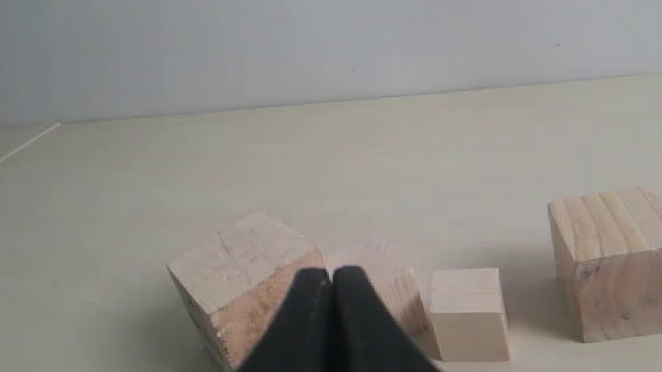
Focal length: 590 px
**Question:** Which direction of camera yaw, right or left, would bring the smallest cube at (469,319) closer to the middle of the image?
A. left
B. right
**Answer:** B

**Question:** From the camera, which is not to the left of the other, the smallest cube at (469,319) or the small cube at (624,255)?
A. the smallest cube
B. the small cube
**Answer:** B

